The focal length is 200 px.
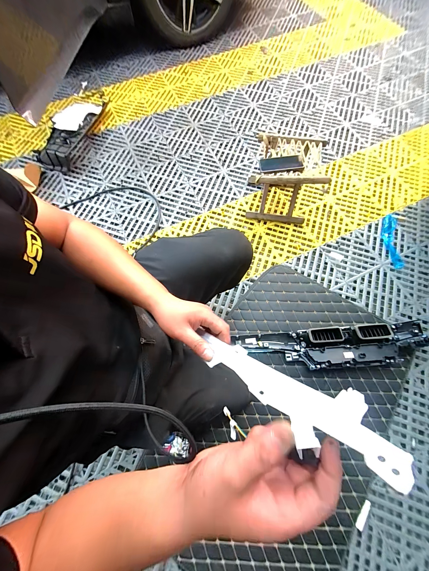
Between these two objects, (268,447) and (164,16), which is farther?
(164,16)

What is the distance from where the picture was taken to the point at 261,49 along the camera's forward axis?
5.075 feet

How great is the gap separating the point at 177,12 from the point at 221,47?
1.327 feet

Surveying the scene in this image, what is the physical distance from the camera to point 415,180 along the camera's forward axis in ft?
3.561

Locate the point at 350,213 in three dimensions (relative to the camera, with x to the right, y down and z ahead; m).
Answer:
(0.688, -0.362, 1.020)

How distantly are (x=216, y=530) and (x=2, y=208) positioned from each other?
0.366 m

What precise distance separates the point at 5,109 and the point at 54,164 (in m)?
0.802

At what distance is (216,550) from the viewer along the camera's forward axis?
61.0 centimetres

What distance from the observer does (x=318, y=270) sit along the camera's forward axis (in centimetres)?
91.1

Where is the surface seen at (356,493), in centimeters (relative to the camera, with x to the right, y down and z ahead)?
(45.3, 66.5, 64.5)

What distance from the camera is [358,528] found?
2.034 ft

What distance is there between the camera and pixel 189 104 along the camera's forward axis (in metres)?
1.326

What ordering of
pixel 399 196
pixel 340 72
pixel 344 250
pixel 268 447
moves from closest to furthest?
pixel 268 447 < pixel 344 250 < pixel 399 196 < pixel 340 72

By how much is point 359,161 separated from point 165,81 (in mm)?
1390

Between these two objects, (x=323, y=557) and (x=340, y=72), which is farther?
(x=340, y=72)

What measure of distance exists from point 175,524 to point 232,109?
5.781 feet

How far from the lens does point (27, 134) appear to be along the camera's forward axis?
4.153ft

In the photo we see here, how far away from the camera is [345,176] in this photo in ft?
3.609

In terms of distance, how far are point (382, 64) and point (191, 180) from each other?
1723 mm

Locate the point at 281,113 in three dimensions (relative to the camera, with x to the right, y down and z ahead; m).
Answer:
(0.422, -1.085, 1.277)

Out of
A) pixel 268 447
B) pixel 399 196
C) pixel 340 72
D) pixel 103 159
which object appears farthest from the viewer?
pixel 340 72

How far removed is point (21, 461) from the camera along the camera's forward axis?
0.631ft

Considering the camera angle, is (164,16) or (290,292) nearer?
(290,292)
